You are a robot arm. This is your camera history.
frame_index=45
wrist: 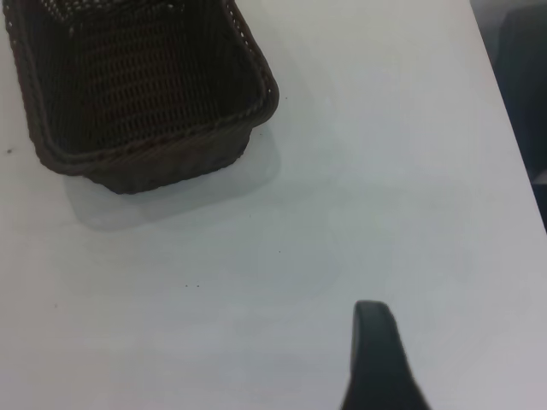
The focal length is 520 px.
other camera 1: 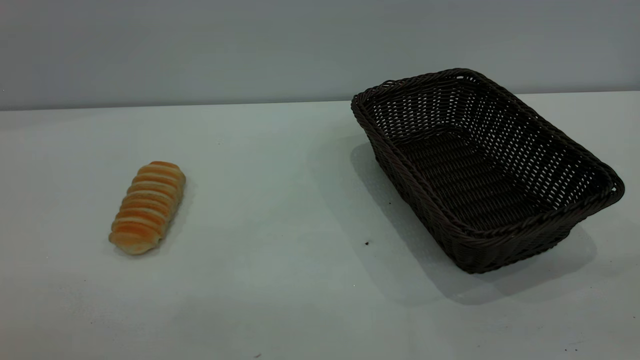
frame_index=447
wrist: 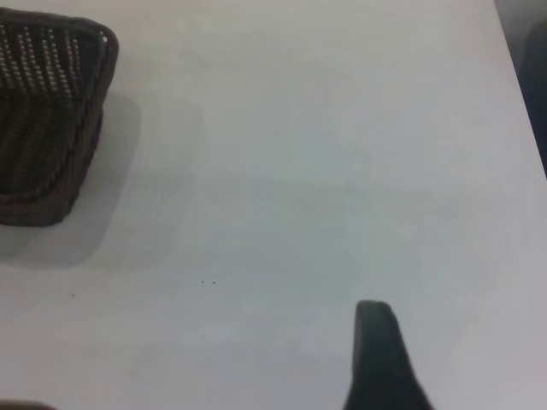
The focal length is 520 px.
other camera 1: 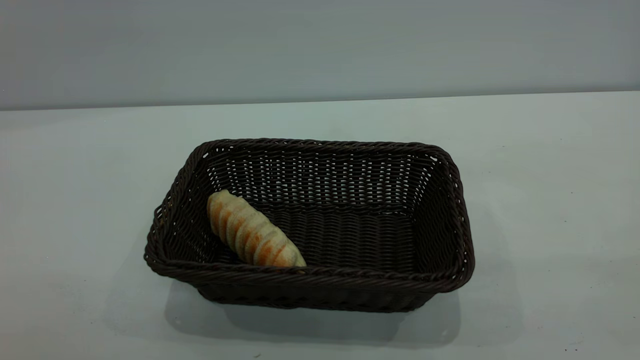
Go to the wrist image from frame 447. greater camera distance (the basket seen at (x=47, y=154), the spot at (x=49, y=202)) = basket seen at (x=47, y=154)
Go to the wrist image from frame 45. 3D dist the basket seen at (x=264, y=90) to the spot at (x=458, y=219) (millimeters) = 230
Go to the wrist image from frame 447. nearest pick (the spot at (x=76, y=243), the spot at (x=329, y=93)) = spot at (x=76, y=243)
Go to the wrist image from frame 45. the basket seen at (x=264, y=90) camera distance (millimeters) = 421
